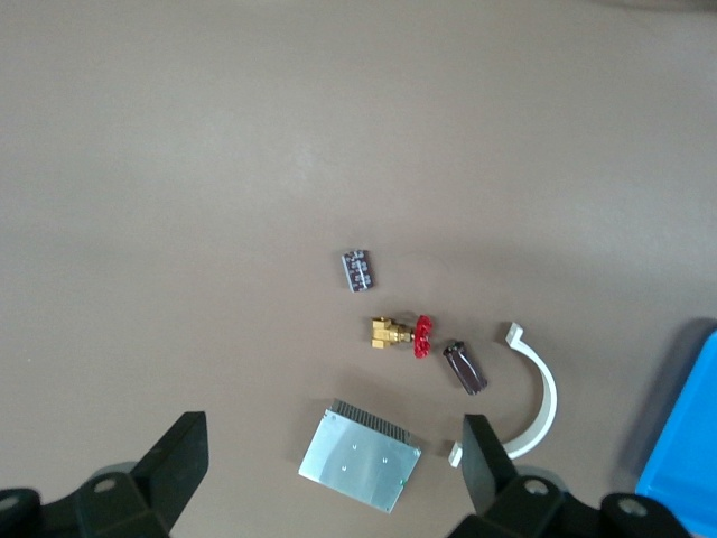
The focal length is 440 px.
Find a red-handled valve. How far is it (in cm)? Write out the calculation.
Position in the image: (421, 333)
Edge pixels: (421, 358), (423, 315)
Span in the image = √((423 - 421)² + (358 - 315)²) = 43 px
Physical span ≈ 5.0 cm
Depth = focal length × physical span / span in the image = 440 × 5.0 / 43 = 51.2 cm
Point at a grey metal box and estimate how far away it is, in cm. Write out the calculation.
Position in the image: (362, 456)
Edge pixels: (315, 435), (408, 477)
Span in the image = √((408 - 315)² + (477 - 435)²) = 102 px
Physical span ≈ 12.8 cm
Depth = focal length × physical span / span in the image = 440 × 12.8 / 102 = 55.2 cm
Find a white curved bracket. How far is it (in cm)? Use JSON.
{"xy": [523, 443], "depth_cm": 54.6}
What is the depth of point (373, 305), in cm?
55.4
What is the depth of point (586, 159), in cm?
50.9
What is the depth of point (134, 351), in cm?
58.7
